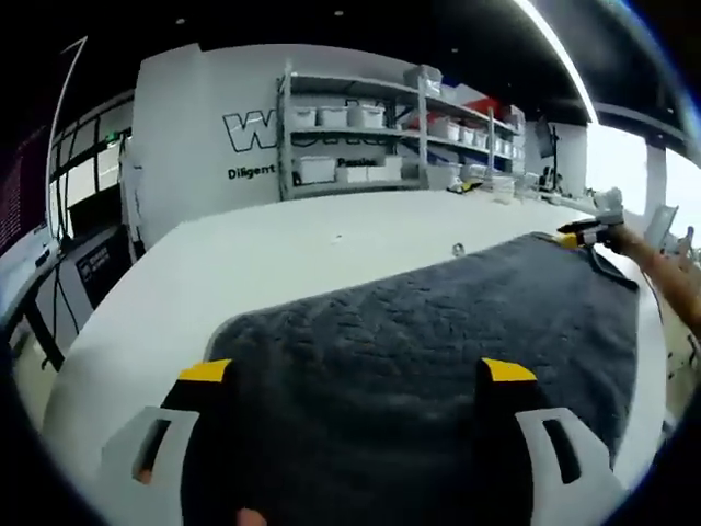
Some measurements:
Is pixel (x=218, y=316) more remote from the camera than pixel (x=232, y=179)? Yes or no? No
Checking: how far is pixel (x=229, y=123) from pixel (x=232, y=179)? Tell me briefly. Just about 64 cm.
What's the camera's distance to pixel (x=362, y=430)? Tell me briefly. Depth: 11 cm.
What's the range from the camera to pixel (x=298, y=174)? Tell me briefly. Estimated at 215 cm.
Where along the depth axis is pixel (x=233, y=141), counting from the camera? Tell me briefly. 201 cm.
